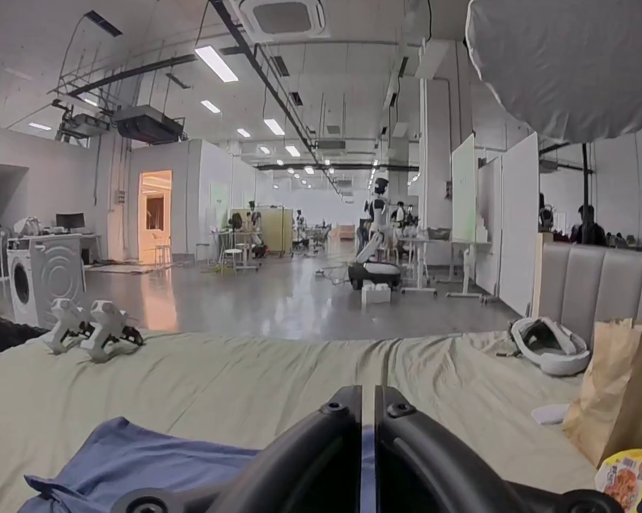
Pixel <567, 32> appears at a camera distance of 61.7 cm.
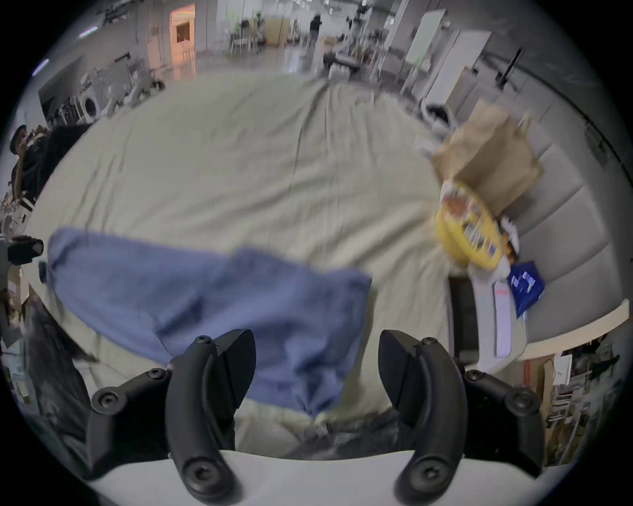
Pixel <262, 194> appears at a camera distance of 27.2 cm.
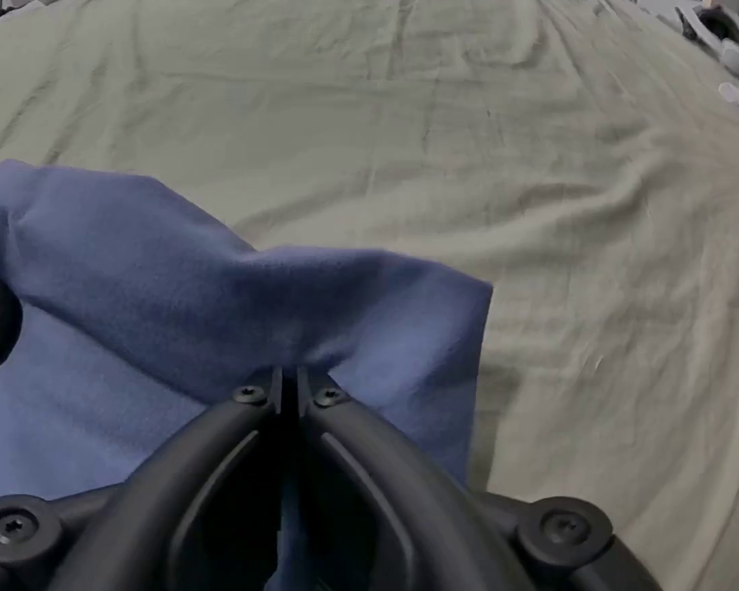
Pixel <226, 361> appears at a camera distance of 11.8 cm.
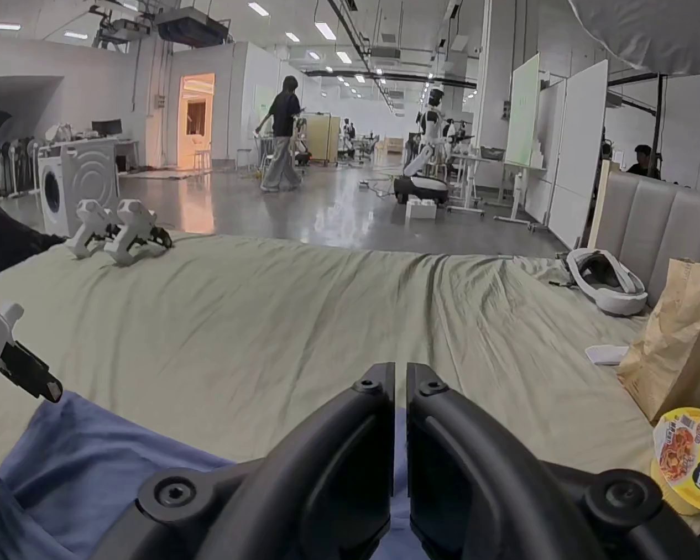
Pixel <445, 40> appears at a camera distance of 548.3 cm.
